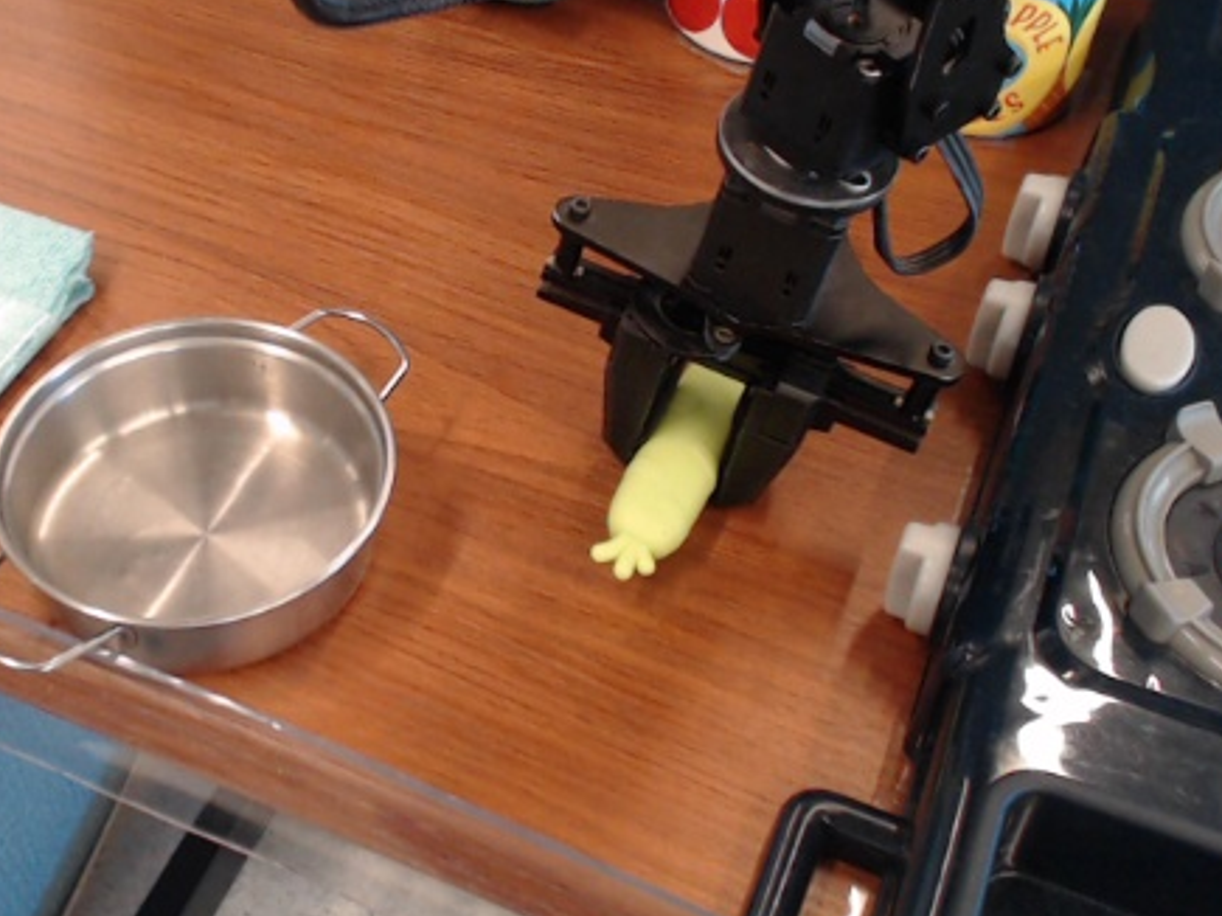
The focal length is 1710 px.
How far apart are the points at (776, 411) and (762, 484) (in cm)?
2.8
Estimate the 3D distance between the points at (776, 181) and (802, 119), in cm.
1.4
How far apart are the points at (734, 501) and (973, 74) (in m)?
0.137
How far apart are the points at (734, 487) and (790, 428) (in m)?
0.031
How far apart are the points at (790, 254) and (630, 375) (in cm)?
6.0
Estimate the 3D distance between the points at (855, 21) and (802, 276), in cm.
6.3
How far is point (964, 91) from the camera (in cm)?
35.2
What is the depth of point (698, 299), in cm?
40.3
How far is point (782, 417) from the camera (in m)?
0.412
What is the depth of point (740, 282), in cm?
39.4
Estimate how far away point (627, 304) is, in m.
0.417
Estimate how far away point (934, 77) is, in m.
0.337
